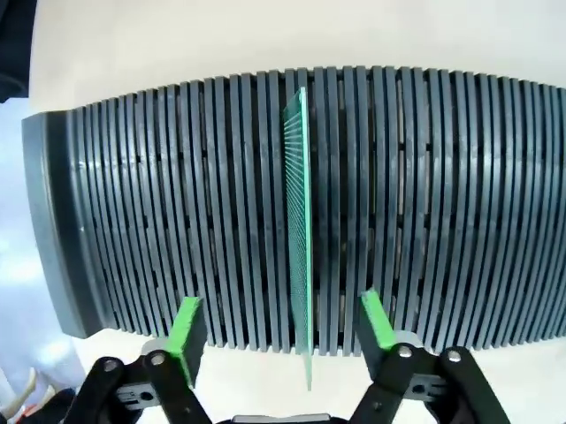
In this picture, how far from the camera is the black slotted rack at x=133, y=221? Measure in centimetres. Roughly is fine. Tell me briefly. Estimated at 20cm.
